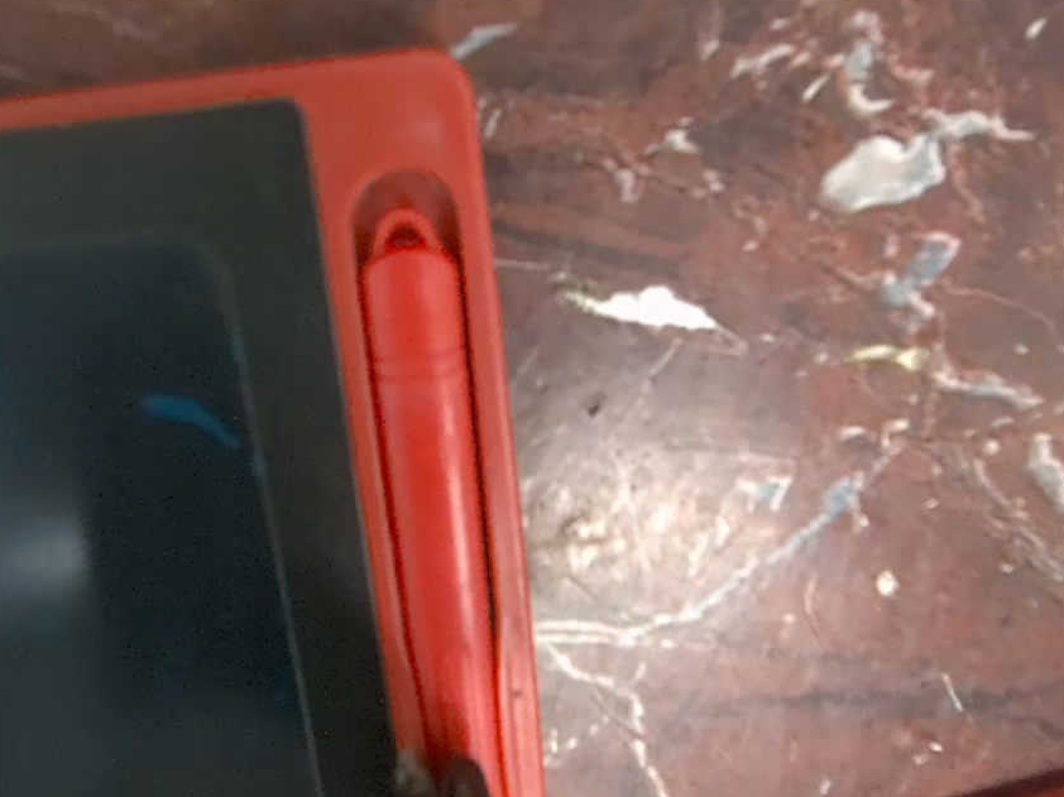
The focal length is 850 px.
distance camera to the stylus located at 406,279	79 mm
max dimension of the stylus located at 406,279	55 mm
